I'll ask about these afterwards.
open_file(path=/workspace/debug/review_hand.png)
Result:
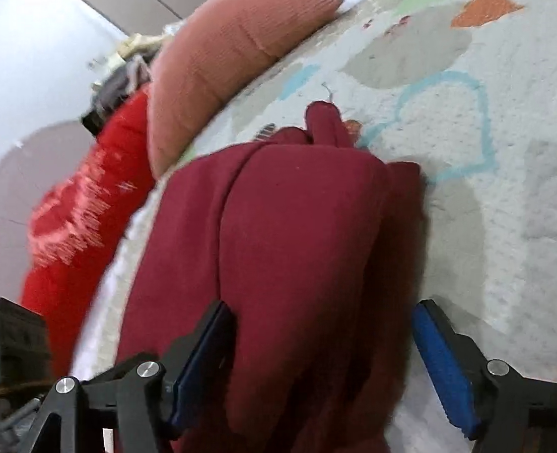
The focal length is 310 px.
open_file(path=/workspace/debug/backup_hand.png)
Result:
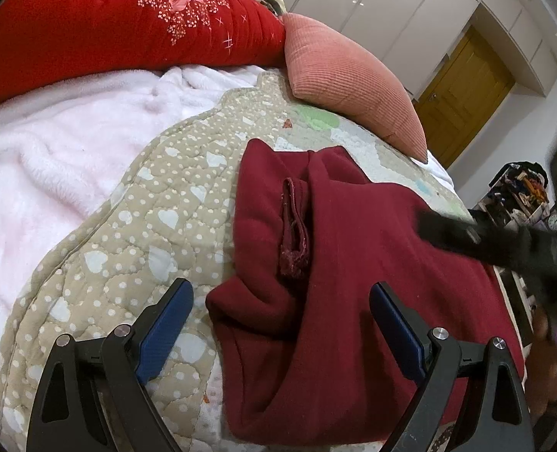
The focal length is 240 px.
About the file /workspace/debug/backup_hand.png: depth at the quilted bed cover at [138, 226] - 0.112 metres
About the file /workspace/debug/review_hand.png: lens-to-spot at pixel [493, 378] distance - 0.059 metres
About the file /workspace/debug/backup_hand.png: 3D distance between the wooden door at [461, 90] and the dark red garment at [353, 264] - 3.173 metres
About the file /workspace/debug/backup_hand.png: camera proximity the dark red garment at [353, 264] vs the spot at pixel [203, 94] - The dark red garment at [353, 264]
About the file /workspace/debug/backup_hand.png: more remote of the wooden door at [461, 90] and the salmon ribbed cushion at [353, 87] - The wooden door
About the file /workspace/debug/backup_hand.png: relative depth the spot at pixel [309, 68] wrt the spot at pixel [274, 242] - 0.221 metres
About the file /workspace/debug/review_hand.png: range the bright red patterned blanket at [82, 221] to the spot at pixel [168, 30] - 0.838 metres
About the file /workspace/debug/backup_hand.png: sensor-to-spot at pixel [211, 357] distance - 0.088 metres
